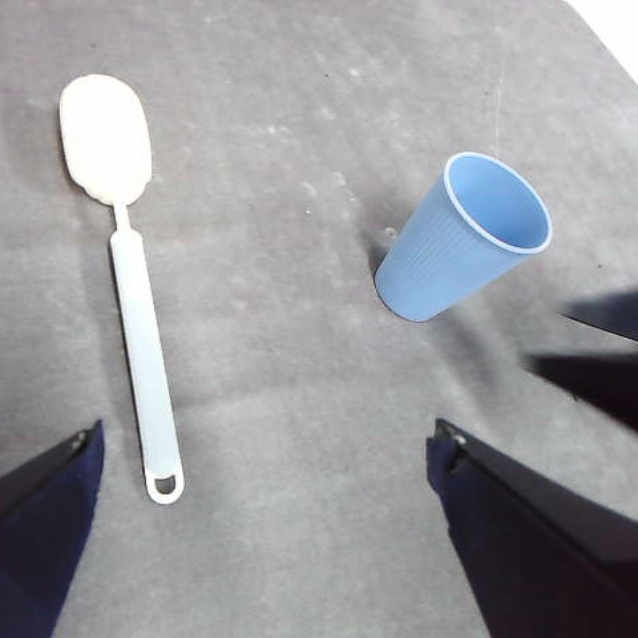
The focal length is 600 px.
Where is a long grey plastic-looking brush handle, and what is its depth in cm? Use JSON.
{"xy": [161, 459], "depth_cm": 31.3}
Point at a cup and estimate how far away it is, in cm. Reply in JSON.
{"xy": [463, 258], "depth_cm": 39.3}
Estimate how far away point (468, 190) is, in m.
0.439
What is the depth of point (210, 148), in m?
0.475
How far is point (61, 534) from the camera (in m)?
0.109
